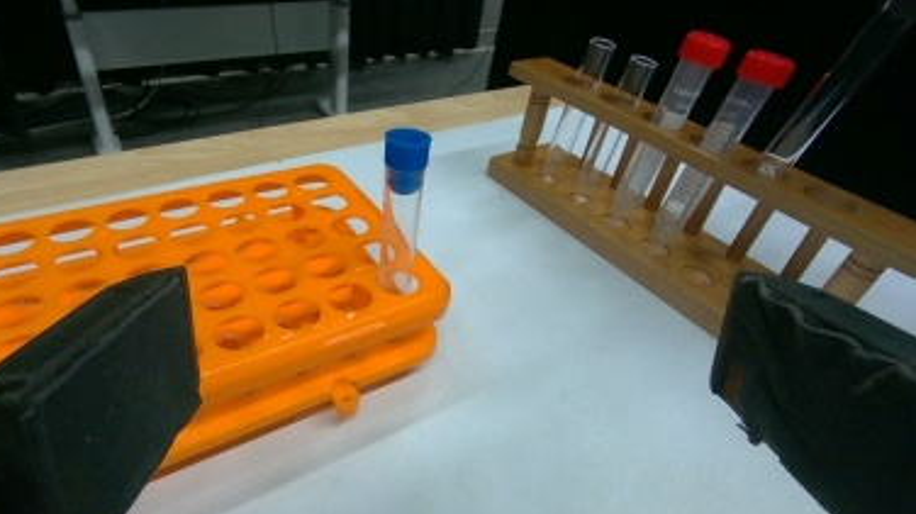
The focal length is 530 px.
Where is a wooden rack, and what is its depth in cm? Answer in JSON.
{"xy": [690, 269], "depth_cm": 31.0}
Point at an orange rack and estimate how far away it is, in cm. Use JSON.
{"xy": [308, 334], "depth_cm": 19.5}
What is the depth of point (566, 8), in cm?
123.8
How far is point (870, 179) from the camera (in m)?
0.78
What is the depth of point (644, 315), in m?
0.29
